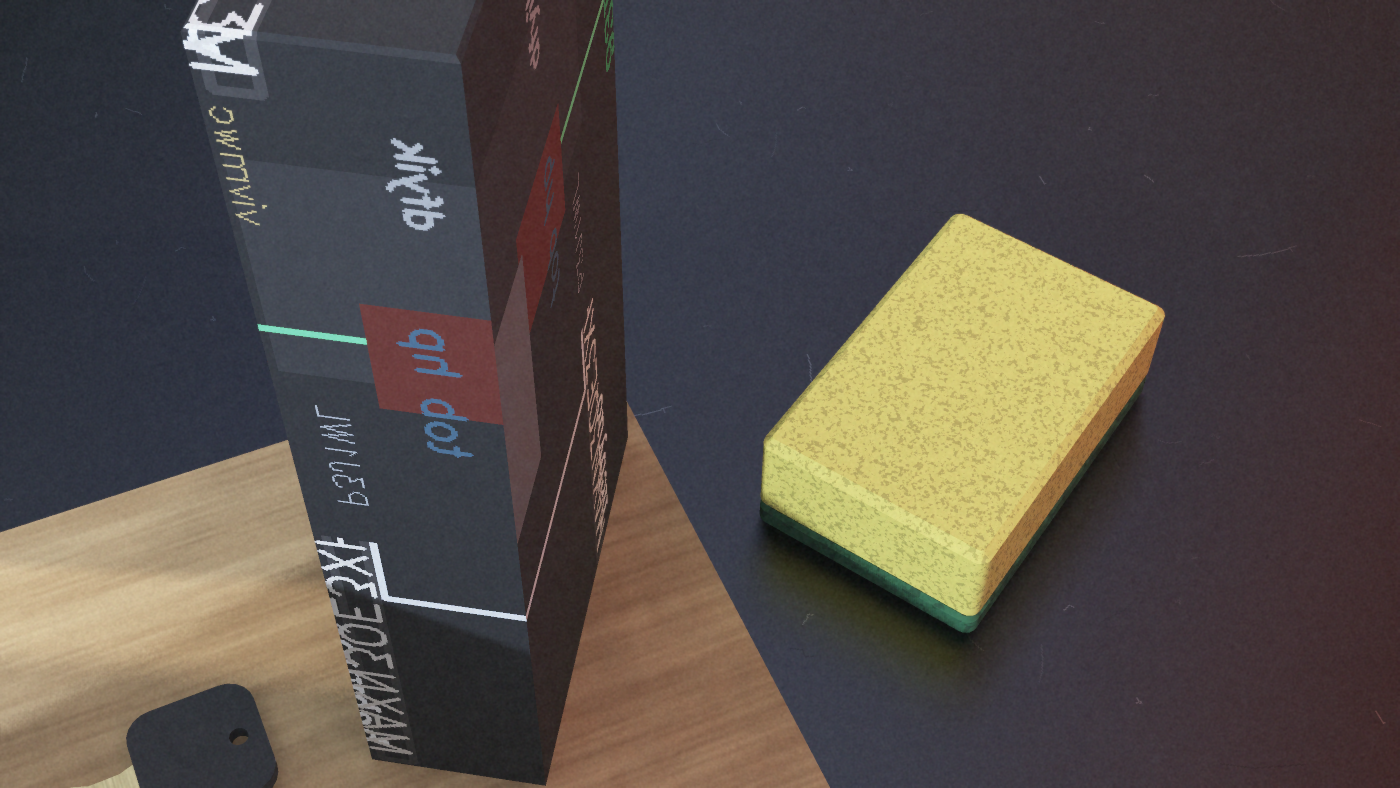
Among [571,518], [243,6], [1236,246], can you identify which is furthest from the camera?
[1236,246]

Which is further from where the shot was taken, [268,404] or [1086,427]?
[268,404]

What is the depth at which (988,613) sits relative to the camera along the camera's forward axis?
0.425 metres

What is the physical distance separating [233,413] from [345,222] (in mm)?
201

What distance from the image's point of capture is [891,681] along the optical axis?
41.4cm

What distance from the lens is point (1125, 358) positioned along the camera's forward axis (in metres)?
0.433

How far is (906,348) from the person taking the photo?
1.423 feet

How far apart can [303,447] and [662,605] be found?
0.426 feet

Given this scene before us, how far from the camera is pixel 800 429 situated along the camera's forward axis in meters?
0.419

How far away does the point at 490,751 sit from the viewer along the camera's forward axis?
1.275 ft

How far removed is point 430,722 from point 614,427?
8.2 centimetres

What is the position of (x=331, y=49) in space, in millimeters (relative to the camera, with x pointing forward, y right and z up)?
(245, -47, 44)

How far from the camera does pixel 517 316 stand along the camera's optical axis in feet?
0.988

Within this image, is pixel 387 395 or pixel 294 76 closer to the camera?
pixel 294 76

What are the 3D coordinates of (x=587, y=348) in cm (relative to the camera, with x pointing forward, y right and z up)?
(37.5, -2.2, 0.9)

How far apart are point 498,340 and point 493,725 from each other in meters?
0.117

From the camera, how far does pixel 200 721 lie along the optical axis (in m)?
0.402
